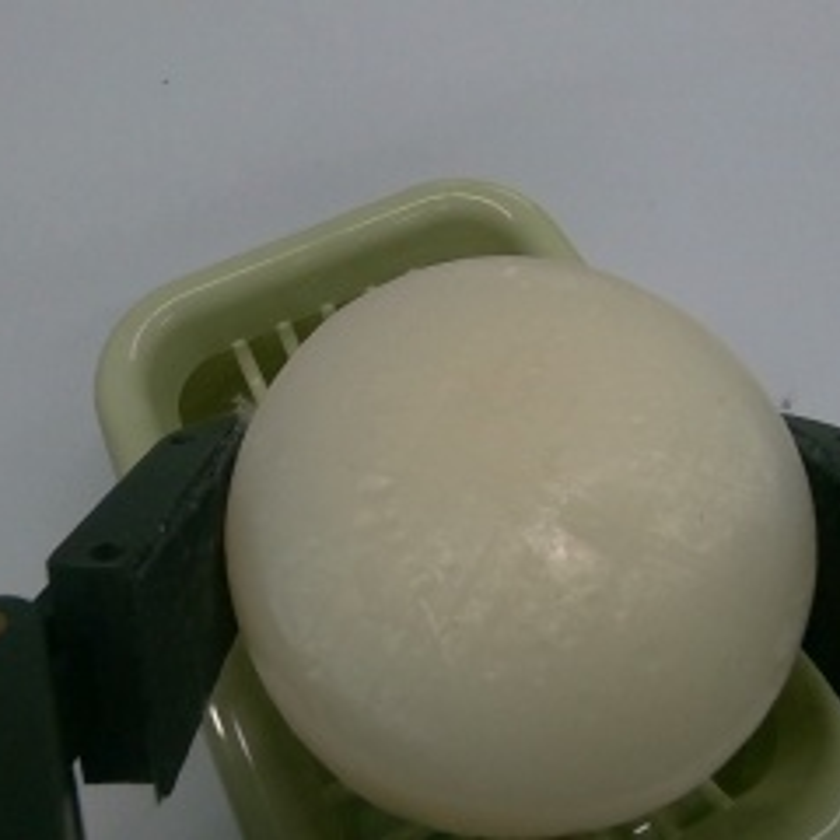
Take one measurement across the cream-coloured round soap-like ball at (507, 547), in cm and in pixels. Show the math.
Actual size ≈ 5.9 cm
Endpoints: (229, 547), (813, 547)
Size in pixels = 813 - 229 = 584 px
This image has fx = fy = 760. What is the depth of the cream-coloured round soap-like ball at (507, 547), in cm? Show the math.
Depth = focal length × actual size / size in pixels = 760 × 5.9 / 584 = 7.7 cm
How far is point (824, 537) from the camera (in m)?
0.08
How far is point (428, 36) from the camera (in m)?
0.20
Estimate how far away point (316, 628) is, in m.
0.07
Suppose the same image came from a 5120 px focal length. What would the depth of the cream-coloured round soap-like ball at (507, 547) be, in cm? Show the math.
Depth = focal length × actual size / size in pixels = 5120 × 5.9 / 584 = 51.7 cm
